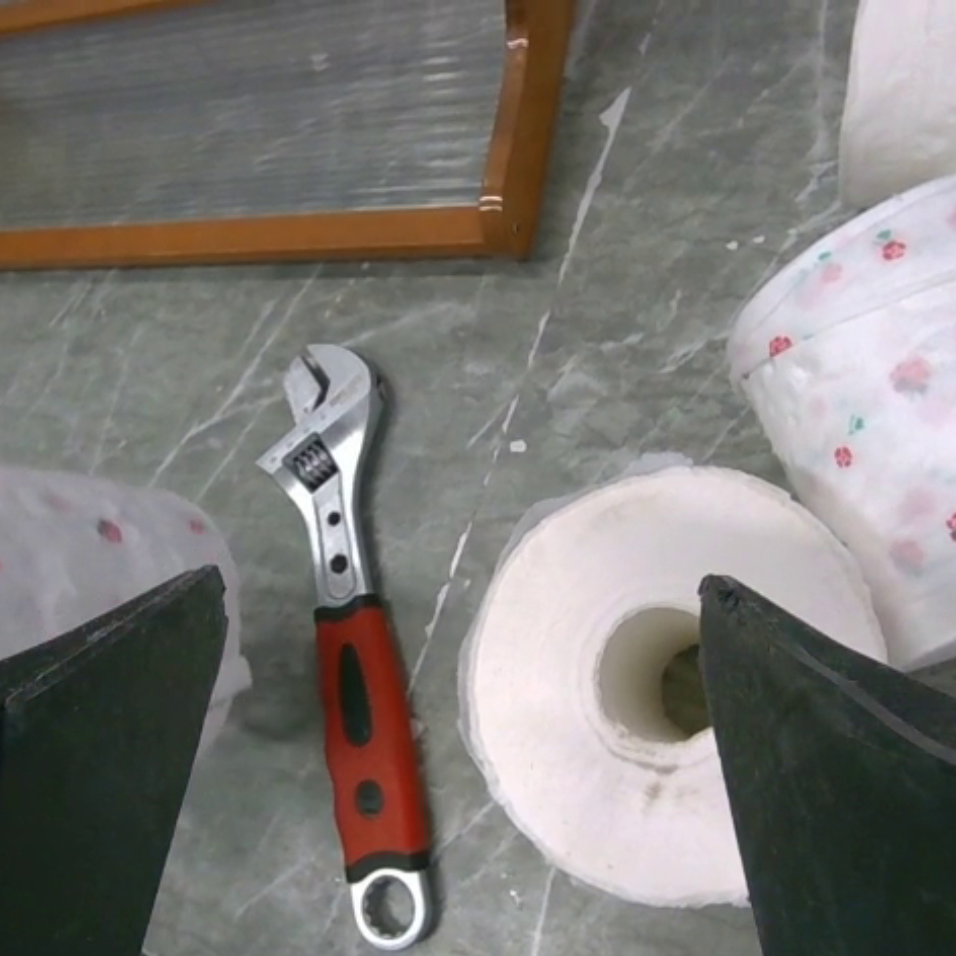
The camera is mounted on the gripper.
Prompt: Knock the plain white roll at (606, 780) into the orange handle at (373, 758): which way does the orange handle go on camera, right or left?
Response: Left.

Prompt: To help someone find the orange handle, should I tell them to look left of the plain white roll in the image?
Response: Yes.

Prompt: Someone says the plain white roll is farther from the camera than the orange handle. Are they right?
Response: No.

